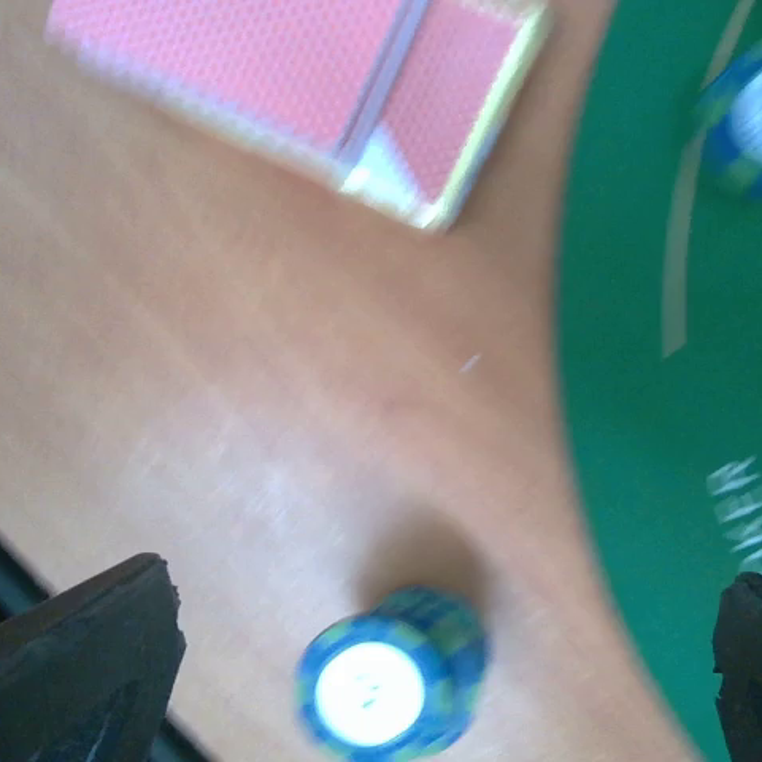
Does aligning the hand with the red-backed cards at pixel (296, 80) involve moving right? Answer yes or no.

No.

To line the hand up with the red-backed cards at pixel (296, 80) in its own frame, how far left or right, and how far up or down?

The gripper should go 0.04 m left and 0.07 m up.

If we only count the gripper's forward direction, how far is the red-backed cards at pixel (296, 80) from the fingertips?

Around 0.11 m forward.

